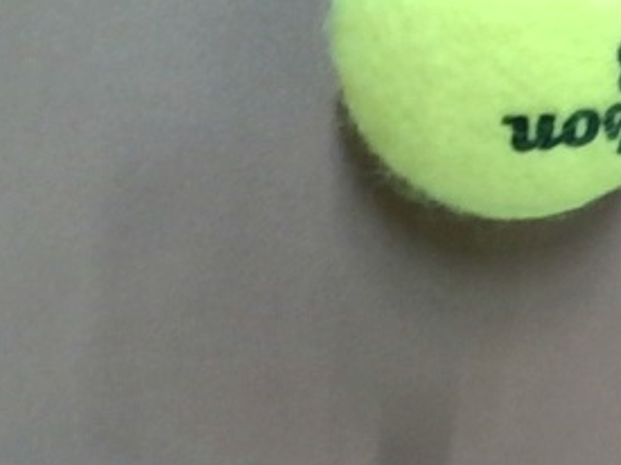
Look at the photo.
- what depth is pixel (123, 332) at
(in centimeters)
- Around 18.1 cm.
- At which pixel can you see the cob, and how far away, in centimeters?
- I can't see the cob here.
- Locate a fuzzy felt tennis ball and estimate the distance from the camera (centimeters).
- (525, 16), 13.8 cm
